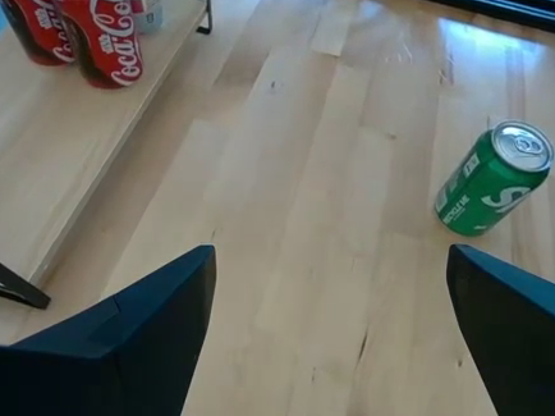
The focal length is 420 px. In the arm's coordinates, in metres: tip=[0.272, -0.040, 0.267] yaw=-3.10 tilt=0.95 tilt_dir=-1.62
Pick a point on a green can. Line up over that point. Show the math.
Green can: pixel (503, 170)
Going straight down, the gripper lands at: (258, 401)
Offset right in the picture ≈ 0.190 m
Offset up in the picture ≈ 0.163 m
Picture right, in the arm's axes = (cos(yaw), sin(yaw)) = (cos(-3.10), sin(-3.10)) = (-0.999, -0.042)
Picture up, in the arm's axes = (-sin(yaw), cos(yaw)) = (0.042, -0.999)
Move = offset right × picture right + offset up × picture up = 0.190 × (-0.999, -0.042) + 0.163 × (0.042, -0.999) = (-0.183, -0.171) m
Target = tip + move = (0.272, -0.040) + (-0.183, -0.171) = (0.089, -0.211) m
Distance to move = √((-0.183)² + (-0.171)²) = 0.250 m
Lined up to begin with (within 0.02 m)? 0.250 ≥ 0.02, so no
